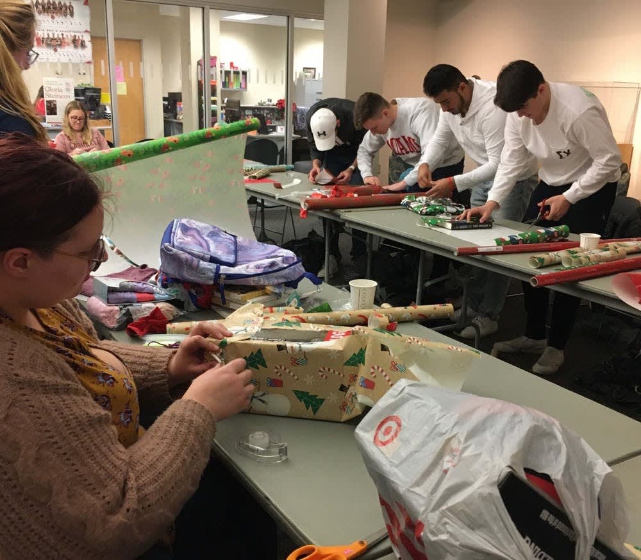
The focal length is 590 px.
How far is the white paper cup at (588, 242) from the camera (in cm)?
225.0
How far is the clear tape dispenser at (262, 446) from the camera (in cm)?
110.6
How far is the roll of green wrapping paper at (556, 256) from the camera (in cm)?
216.0
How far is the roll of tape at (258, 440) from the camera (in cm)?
112.2
